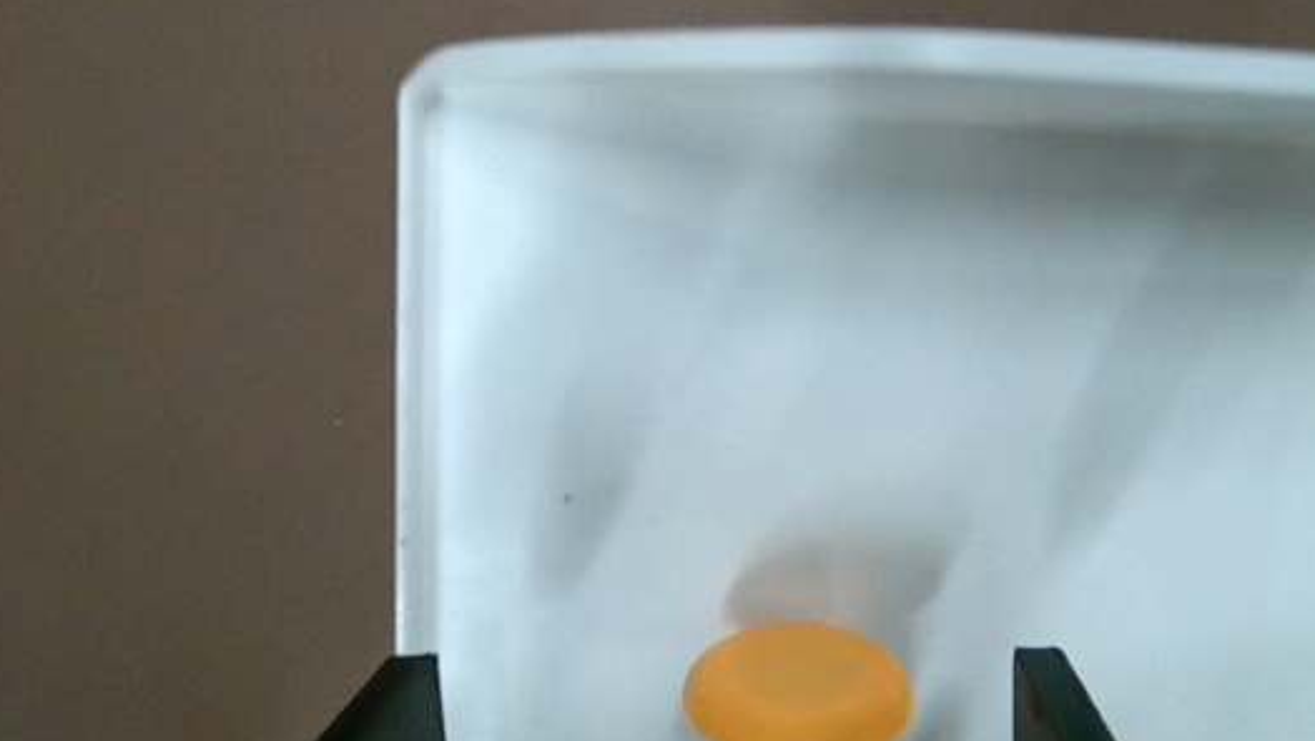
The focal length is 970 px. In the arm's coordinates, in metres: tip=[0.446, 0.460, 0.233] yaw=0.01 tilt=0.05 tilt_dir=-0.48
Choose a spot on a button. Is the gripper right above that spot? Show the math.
Button: pixel (791, 707)
Spot straight below the gripper: (727, 666)
Error right in the image ≈ 0.010 m
Error up in the image ≈ -0.003 m
Image right, in the arm's axes = (cos(yaw), sin(yaw)) = (cos(0.01), sin(0.01)) = (1.000, 0.010)
Image up, in the arm's axes = (-sin(yaw), cos(yaw)) = (-0.010, 1.000)
Move = error right · image right + error up · image up = 0.010 · (1.000, 0.010) + (-0.003) · (-0.010, 1.000) = (0.010, -0.003) m
Goal = tip + move = (0.446, 0.460) + (0.010, -0.003) = (0.456, 0.457) m
Distance to move = √(0.010² + (-0.003)²) = 0.010 m
Lined up (within 0.02 m)? 0.010 < 0.02, so yes
